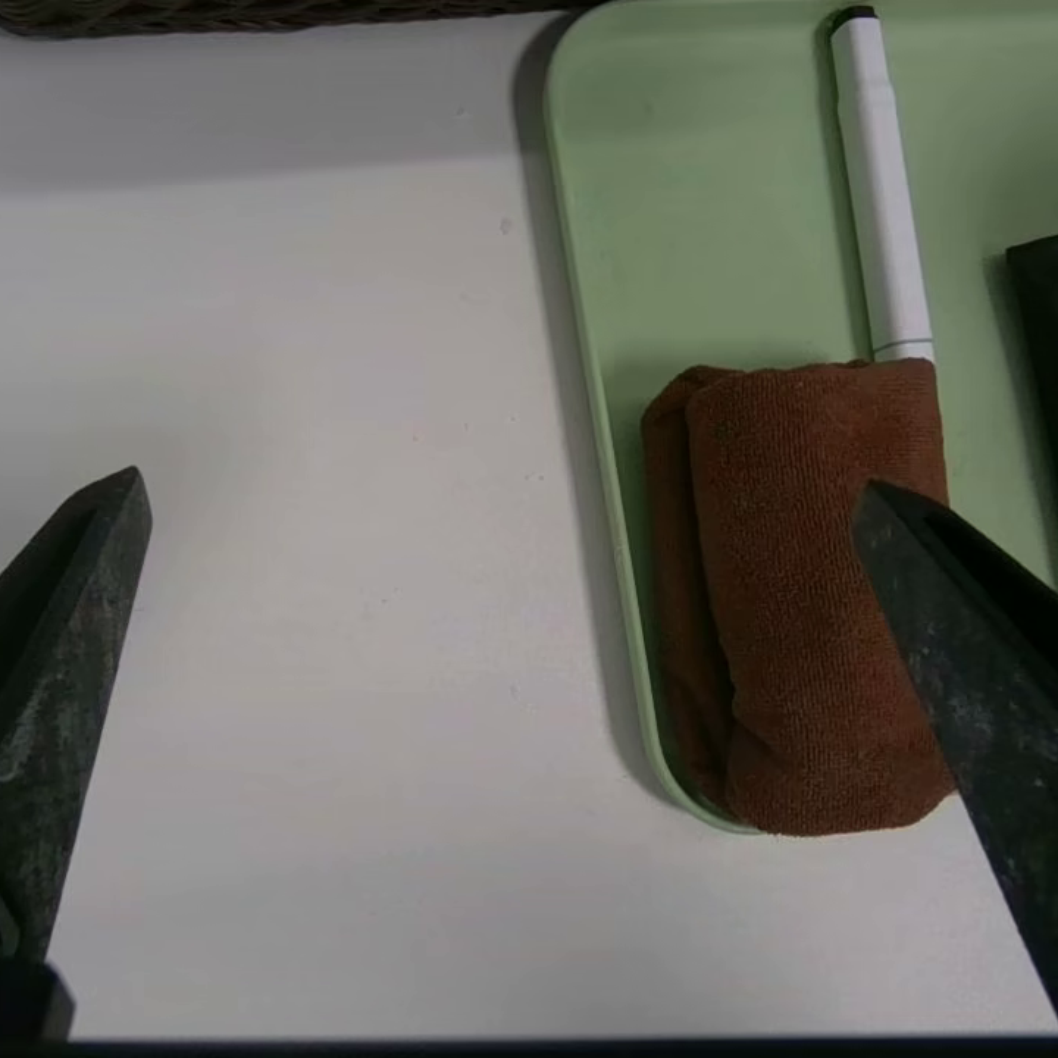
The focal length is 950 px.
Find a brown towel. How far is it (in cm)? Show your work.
Location: (801, 725)
Opposite edges: (791, 370), (807, 834)
Size in the image = √((807 − 791)² + (834 − 370)²) = 464 px
True size ≈ 12.5 cm
Distance from the camera = focal length × true size ÷ size in the image = 950 × 12.5 ÷ 464 = 25.6 cm
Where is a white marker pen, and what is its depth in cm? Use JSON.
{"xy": [867, 97], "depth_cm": 31.2}
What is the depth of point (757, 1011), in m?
0.292
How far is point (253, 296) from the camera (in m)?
0.290
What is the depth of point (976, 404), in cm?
32.3
